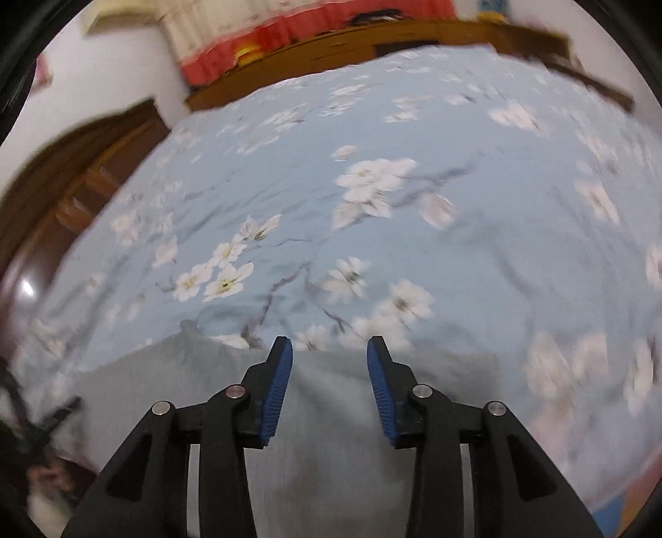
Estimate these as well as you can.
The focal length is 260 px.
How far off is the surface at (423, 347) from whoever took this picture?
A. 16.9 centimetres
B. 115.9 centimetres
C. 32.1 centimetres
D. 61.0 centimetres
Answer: A
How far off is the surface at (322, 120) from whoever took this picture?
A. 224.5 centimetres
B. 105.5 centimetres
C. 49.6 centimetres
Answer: C
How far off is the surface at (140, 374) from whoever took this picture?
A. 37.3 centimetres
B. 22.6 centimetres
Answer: B
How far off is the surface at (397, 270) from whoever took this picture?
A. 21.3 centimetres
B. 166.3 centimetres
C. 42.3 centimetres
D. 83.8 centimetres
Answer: A
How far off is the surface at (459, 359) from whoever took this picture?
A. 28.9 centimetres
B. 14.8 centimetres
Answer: B
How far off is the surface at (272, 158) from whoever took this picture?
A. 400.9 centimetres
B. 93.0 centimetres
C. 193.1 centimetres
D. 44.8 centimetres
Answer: D
